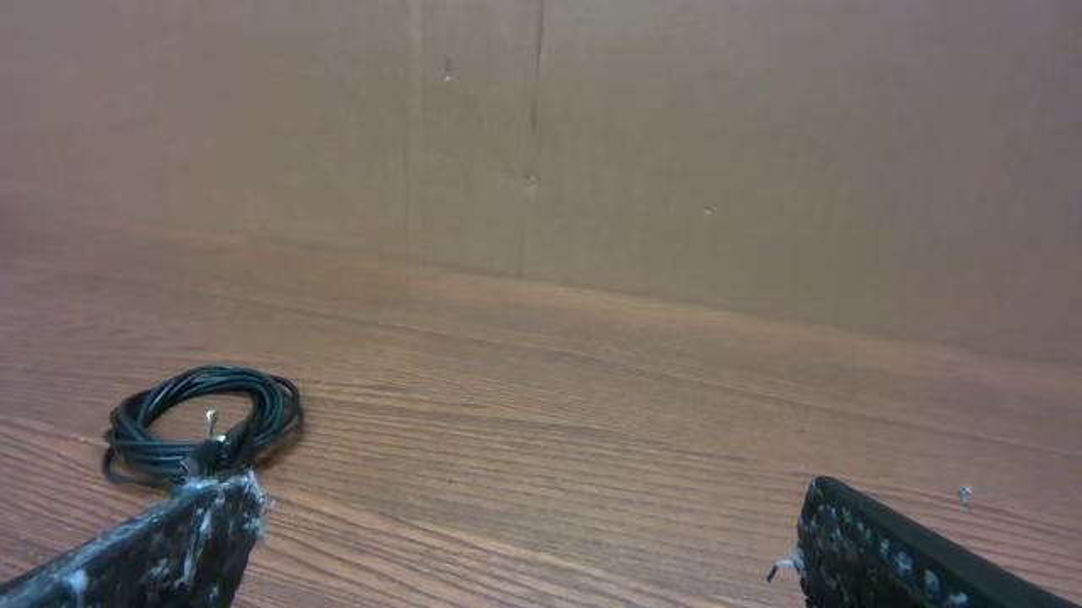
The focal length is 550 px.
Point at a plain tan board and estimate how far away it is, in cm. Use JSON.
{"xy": [475, 34], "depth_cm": 56.8}
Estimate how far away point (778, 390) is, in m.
0.473
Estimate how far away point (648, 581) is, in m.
0.293
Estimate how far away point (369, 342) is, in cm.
50.2
